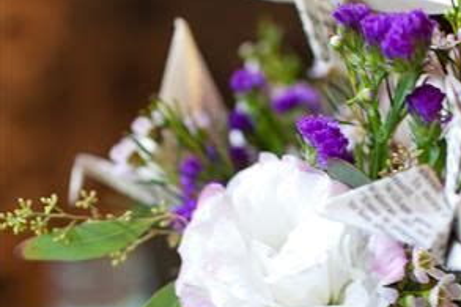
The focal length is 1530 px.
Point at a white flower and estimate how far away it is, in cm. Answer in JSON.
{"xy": [280, 277], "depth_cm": 52.7}
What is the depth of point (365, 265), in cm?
53.2
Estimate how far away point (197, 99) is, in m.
0.663
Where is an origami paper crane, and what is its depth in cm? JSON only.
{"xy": [455, 205], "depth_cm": 50.4}
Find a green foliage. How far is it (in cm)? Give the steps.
Location: (87, 240)
Edges: (21, 252), (151, 227)
Span in pixels = sqrt((151 - 21)^2 + (252 - 227)^2) = 132 px
Real span: about 5.2 cm
Depth = focal length * real span / span in pixels = 1530 * 5.2 / 132 = 60.3 cm
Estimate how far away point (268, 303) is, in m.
0.528
